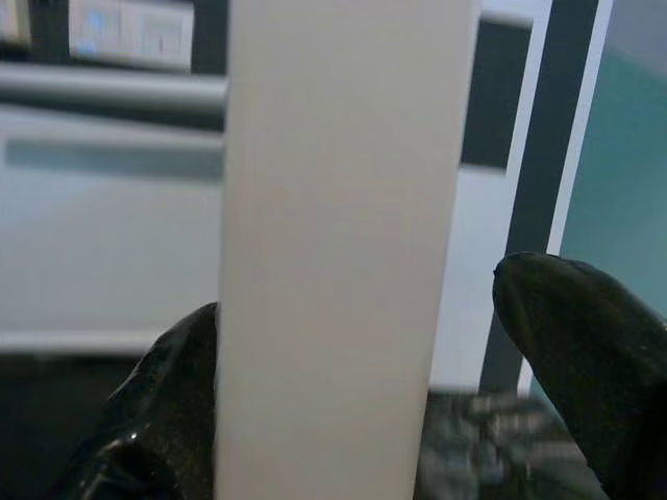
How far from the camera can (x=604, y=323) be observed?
0.065m

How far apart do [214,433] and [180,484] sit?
0.037ft

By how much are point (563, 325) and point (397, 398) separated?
0.036m

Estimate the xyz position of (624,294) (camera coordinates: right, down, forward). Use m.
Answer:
(0.043, 0.007, 0.062)

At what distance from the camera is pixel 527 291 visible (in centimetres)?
8.7

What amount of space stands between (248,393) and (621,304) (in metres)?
0.056

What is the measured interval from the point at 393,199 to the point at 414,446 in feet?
0.131

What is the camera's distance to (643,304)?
0.205 feet

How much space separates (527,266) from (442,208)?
0.036 meters

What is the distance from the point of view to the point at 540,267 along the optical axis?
81 mm

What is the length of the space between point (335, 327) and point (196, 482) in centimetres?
3.2

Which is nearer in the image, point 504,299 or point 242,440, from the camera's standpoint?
point 242,440

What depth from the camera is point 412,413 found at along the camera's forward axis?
2.56 inches

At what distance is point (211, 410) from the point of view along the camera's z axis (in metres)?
0.073

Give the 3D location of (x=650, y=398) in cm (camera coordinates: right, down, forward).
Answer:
(4.6, 2.3, 6.2)

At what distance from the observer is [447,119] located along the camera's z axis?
5.7cm

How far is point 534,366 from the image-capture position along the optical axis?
0.306 ft

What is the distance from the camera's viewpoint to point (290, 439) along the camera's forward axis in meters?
0.064

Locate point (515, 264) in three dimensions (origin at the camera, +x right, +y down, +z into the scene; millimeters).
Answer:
(38, 4, 89)

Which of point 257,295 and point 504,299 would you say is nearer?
point 257,295
